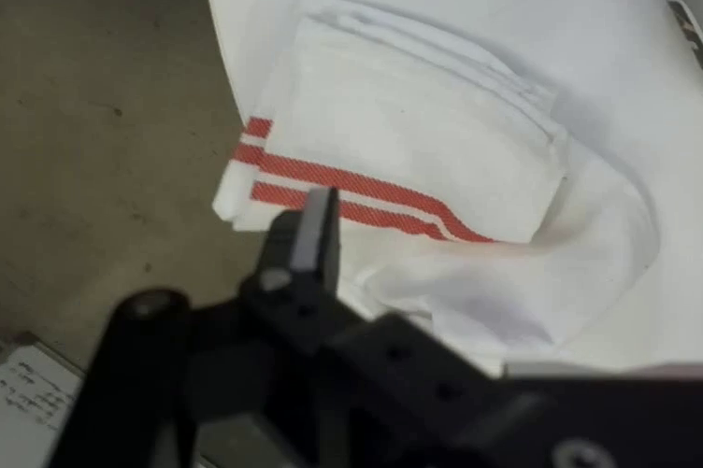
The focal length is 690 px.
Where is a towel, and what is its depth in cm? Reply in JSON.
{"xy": [500, 233], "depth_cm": 32.1}
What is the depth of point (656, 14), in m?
0.319
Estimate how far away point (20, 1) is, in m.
1.272
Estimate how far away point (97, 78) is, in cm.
130.0
